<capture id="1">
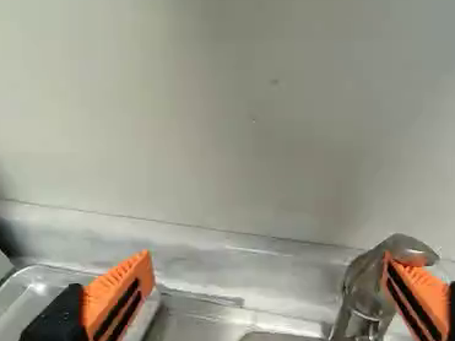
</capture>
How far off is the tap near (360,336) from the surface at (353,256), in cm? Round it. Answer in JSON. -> {"answer_cm": 13}
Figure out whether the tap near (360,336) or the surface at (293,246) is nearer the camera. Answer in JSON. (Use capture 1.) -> {"answer": "tap near (360,336)"}
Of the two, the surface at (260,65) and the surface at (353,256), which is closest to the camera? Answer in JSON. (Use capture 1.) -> {"answer": "surface at (260,65)"}
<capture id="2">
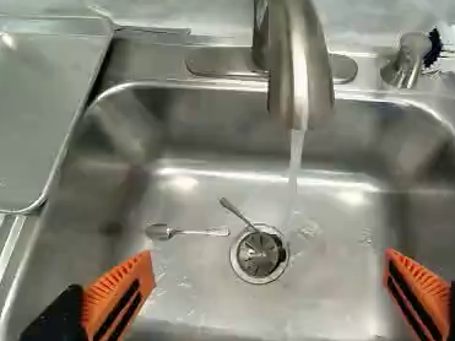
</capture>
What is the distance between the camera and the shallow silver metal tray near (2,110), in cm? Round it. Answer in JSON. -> {"answer_cm": 48}
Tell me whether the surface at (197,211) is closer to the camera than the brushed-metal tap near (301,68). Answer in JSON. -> {"answer": false}
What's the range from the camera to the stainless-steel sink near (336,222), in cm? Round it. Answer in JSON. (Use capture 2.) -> {"answer_cm": 55}
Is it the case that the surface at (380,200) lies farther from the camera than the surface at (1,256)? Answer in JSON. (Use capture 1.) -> {"answer": false}
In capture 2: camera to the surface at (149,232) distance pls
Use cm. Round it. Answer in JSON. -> {"answer_cm": 59}
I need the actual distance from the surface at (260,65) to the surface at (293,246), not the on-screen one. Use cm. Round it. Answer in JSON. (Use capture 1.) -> {"answer_cm": 22}
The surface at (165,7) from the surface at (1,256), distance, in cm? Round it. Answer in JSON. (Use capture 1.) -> {"answer_cm": 42}
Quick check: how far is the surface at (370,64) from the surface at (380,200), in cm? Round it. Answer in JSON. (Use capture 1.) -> {"answer_cm": 15}
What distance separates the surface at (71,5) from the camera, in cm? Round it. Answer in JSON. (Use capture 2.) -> {"answer_cm": 53}
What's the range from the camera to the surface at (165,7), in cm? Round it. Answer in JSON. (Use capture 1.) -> {"answer_cm": 26}
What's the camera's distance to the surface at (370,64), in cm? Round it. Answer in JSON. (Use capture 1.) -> {"answer_cm": 23}
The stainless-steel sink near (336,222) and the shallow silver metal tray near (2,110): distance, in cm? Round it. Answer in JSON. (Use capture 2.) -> {"answer_cm": 58}
